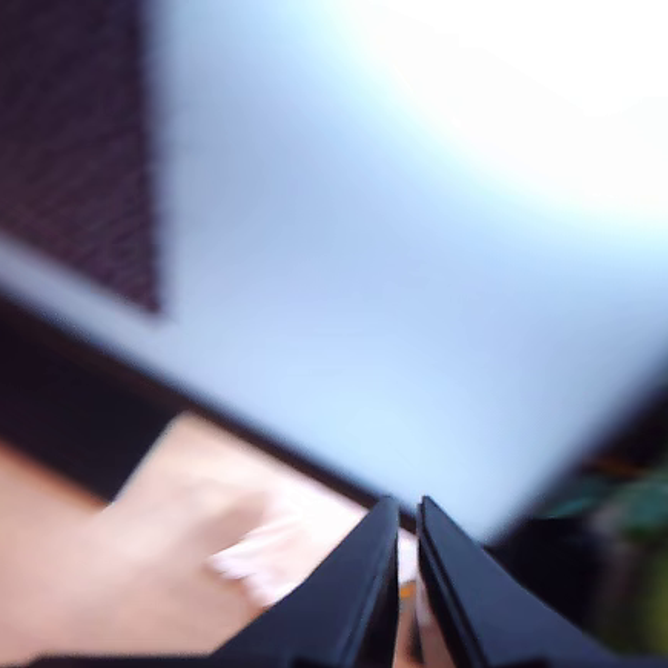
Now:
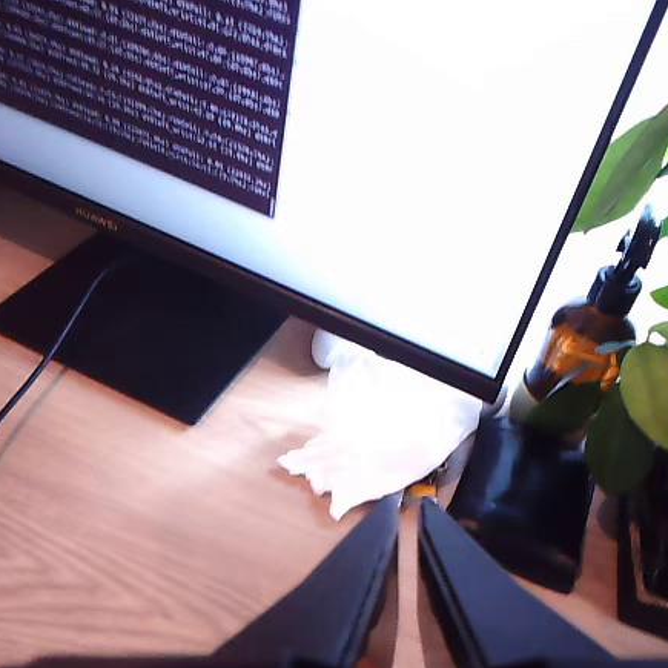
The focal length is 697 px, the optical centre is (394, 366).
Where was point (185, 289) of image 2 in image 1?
hidden
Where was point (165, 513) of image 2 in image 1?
[72, 635]
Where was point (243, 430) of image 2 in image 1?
[172, 507]
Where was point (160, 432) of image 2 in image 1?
[70, 513]
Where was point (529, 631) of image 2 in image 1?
on the gripper
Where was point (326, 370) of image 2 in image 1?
hidden
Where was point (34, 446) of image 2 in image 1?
out of view
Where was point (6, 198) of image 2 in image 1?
out of view
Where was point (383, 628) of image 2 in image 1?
on the gripper
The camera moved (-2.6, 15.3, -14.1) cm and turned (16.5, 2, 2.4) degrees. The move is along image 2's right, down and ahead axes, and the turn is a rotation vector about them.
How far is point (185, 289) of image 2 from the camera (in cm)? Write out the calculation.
In image 1: hidden, so can't triangulate
Depth by eye ≈ 58.2 cm
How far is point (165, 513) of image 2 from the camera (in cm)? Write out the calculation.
In image 1: (72, 635)
Lens distortion: small
Without the rotation = (72, 635) rotated by (-16.5, -2, -2.4) degrees = (-2, 929)
Shift in y = 929 - 513 = 416 px
Pixels from centre = 929 - 366 = 563 px
Depth = (focal length * move down - pixels from centre * move ahead) / shift = (697 * 15.3 - 563 * (-14.1)) / 416 = (10664.1 - (-7938.3)) / 416 = 18602.4 / 416 = 44.7 cm
